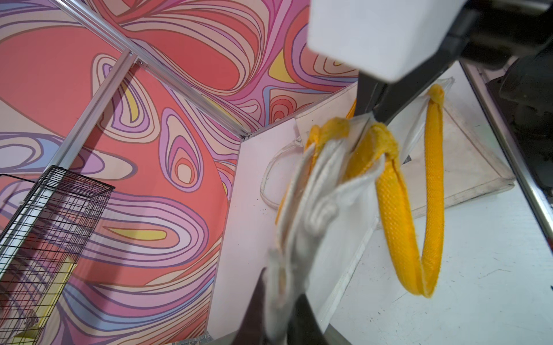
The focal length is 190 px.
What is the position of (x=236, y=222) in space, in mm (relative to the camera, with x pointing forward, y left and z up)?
(678, 143, -176)

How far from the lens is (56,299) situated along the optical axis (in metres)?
0.284

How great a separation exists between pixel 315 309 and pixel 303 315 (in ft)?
0.218

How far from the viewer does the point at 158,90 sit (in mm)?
658

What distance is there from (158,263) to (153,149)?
324mm

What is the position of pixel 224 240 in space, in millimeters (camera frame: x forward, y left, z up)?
(684, 187, -234)

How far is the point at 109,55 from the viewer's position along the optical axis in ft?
1.855

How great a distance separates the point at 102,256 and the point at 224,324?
356mm

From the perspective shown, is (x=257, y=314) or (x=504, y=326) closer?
(x=257, y=314)

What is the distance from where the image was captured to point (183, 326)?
561 mm

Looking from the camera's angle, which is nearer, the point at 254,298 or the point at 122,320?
the point at 254,298

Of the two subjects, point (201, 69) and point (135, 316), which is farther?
point (201, 69)

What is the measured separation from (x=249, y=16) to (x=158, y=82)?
1.273ft

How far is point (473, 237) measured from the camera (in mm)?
301

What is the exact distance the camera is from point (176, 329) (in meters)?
0.546

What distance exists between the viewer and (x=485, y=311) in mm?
267

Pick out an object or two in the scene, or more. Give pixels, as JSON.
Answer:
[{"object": "canvas bag", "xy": [344, 194]}]

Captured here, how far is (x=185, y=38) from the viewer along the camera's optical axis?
561 millimetres
